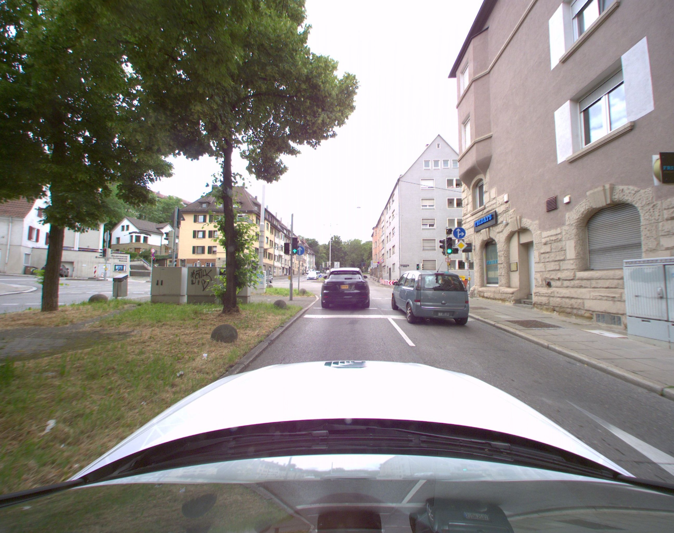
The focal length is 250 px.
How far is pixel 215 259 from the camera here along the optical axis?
47334mm

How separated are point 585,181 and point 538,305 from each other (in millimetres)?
4122

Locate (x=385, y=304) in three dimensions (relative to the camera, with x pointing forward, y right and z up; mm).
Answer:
(11345, 1972, -1735)

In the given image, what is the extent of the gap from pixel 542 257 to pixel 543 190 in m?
2.31

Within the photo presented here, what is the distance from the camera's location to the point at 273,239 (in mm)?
60076

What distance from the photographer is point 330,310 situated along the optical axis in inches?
372

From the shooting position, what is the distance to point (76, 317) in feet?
21.4

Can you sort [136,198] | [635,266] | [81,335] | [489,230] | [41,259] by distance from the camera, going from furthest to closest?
[41,259], [489,230], [136,198], [635,266], [81,335]

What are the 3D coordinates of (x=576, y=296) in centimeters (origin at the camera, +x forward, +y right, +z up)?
(746, 694, -93)

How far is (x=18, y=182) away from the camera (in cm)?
588

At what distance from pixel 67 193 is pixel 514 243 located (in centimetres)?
1457

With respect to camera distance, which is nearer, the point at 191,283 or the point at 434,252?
the point at 191,283

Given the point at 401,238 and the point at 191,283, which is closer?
the point at 191,283

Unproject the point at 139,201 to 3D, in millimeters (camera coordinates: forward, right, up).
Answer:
(7079, -5672, 1756)

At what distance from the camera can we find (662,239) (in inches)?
215

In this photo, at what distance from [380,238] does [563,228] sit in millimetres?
46911

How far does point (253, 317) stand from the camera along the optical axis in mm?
6841

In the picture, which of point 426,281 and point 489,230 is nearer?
point 426,281

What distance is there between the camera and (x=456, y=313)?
22.5ft

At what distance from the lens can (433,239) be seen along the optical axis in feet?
108

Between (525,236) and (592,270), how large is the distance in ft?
10.9

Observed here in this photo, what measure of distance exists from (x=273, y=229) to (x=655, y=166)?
59.8 m

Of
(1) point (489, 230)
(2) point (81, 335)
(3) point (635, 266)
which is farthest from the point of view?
(1) point (489, 230)
